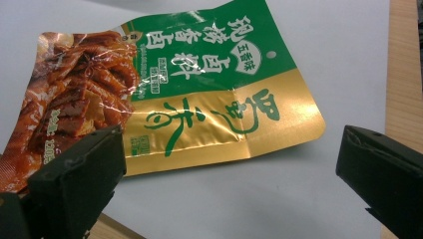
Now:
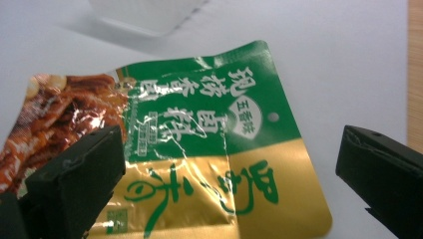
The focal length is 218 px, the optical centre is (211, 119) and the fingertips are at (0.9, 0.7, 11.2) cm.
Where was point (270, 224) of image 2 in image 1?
[274, 136]
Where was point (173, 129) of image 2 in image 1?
[181, 71]
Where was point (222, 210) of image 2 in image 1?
[232, 131]
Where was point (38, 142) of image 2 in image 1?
[57, 89]
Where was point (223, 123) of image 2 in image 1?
[227, 64]
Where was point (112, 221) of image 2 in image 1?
[135, 145]
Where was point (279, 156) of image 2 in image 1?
[278, 84]
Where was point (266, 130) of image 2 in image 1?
[266, 66]
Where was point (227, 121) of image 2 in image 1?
[229, 62]
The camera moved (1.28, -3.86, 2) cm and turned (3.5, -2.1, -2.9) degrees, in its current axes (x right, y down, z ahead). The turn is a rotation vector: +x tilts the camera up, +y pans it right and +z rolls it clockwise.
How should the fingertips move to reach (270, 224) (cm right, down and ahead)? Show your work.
Same point in image 1: (274, 136)
Lens distortion: small
Corrected for the turn = (274, 136) rotated by (-3.5, 2.1, 2.9) degrees = (282, 153)
Shift in y = 153 - 224 = -71 px
Pixels from centre = 153 - 119 = 34 px
Depth = (focal length * move down - pixels from centre * move ahead) / shift = (218 * (-3.86) - 34 * 2) / (-71) = (-841.48 - 68) / (-71) = -909.48 / (-71) = 12.8 cm
Right of the camera = (x - centre x) * depth / focal length = (270 - 211) * 12.8 / 218 = 3.5 cm
Down from the camera = (y - centre y) * depth / focal length = (224 - 119) * 12.8 / 218 = 6.2 cm
From the fingertips = (right, down, depth) - fingertips = (3.5, 6.2, 12.8) - (0.9, 0.7, 11.2) = (2.6, 5.5, 1.6) cm
Between the fingers? no
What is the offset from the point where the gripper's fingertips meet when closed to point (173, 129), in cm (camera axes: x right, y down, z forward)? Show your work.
Same point in image 1: (181, 71)
Lens distortion: small
Corrected for the turn = (181, 71) rotated by (-3.5, 2.1, 2.9) degrees = (191, 84)
Shift in y = 84 - 129 = -45 px
Pixels from centre = 84 - 119 = -35 px
Depth = (focal length * move down - pixels from centre * move ahead) / shift = (218 * (-3.86) - (-35) * 2) / (-45) = (-841.48 - (-70)) / (-45) = -771.48 / (-45) = 17.1 cm
Right of the camera = (x - centre x) * depth / focal length = (173 - 211) * 17.1 / 218 = -3.0 cm
Down from the camera = (y - centre y) * depth / focal length = (129 - 119) * 17.1 / 218 = 0.8 cm
From the fingertips = (right, down, depth) - fingertips = (-3.0, 0.8, 17.1) - (0.9, 0.7, 11.2) = (-3.9, 0.1, 5.9) cm
Between the fingers? no
